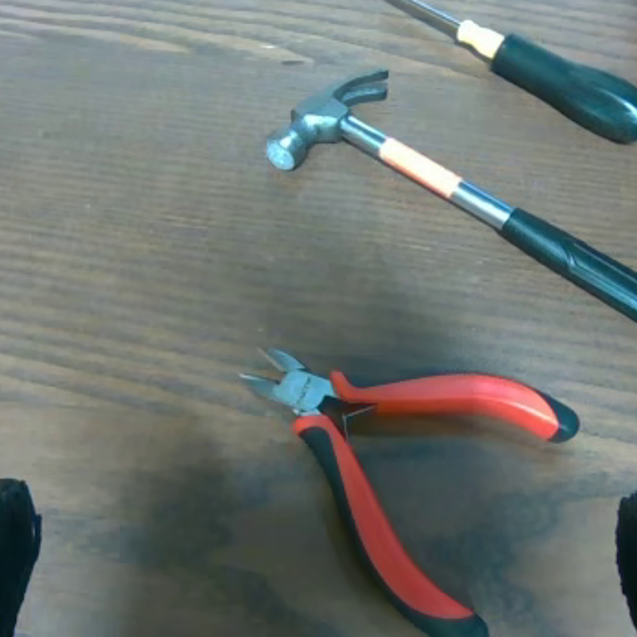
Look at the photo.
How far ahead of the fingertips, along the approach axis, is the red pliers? Around 8.9cm.
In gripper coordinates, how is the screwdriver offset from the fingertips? 11.5cm right / 3.9cm up / 20.0cm forward.
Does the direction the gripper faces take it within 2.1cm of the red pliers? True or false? False.
